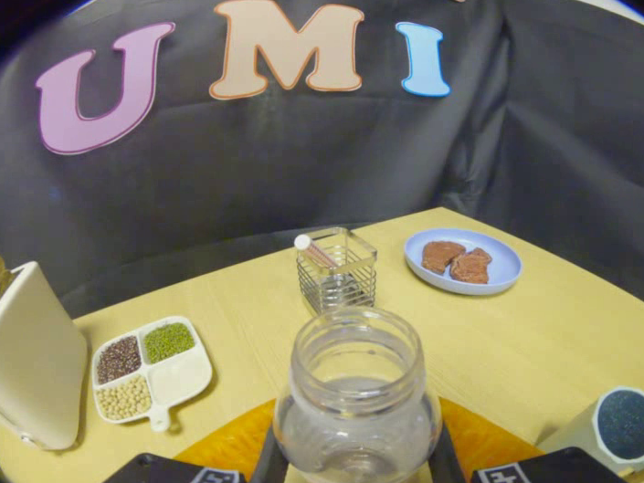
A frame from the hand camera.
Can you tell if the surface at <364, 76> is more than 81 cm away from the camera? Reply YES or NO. NO
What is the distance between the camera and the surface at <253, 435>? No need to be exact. 9 cm
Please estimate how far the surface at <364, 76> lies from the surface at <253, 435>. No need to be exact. 74 cm
